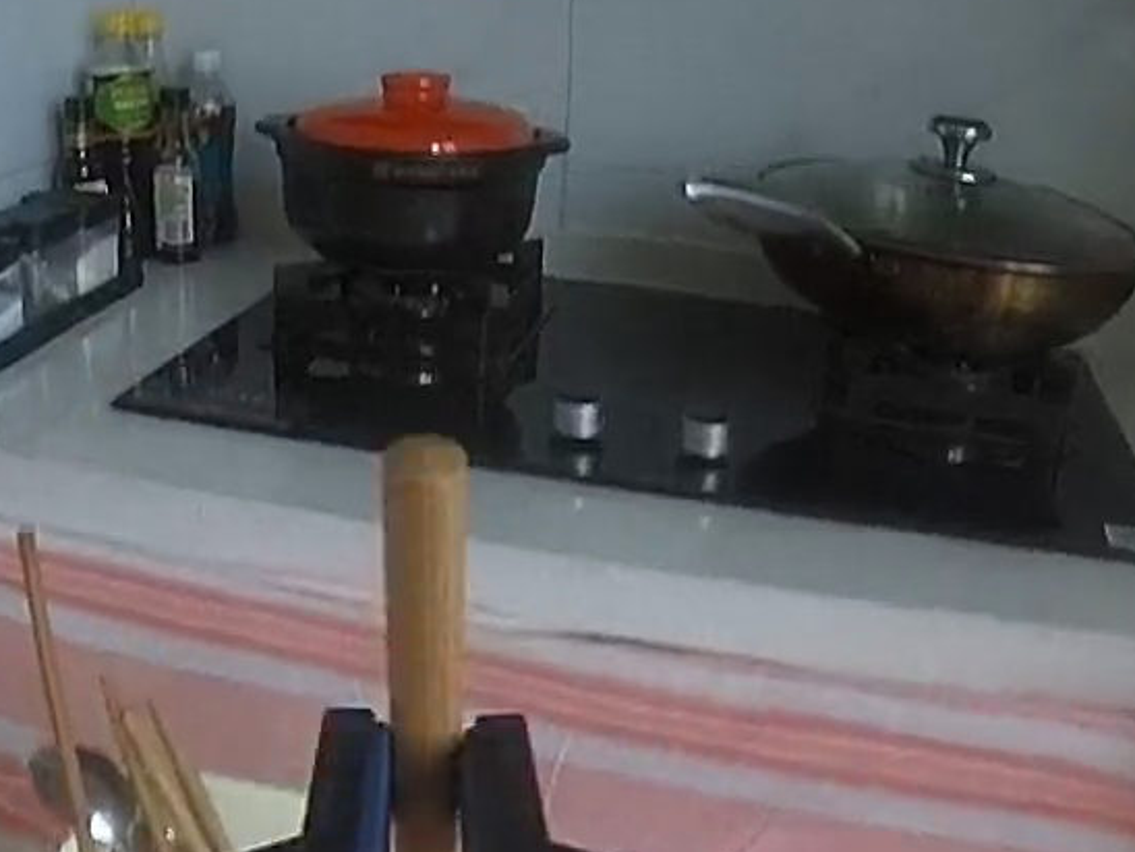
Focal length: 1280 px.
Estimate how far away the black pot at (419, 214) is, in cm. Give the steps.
Real size ~ 19.9 cm
Edges: (283, 190), (535, 204)
Apparent size = sqrt((535 - 283)**2 + (204 - 190)**2) = 252 px
Distance from the camera = focal length * real size / apparent size = 1280 * 19.9 / 252 = 101.1 cm
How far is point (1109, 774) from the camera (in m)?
0.604
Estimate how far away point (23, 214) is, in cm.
106.8
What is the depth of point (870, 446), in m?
0.872
